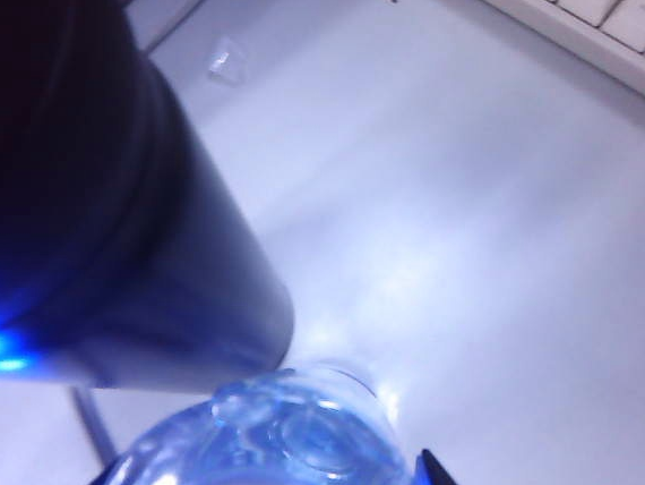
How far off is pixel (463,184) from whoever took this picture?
259 millimeters

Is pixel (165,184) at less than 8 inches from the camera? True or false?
true

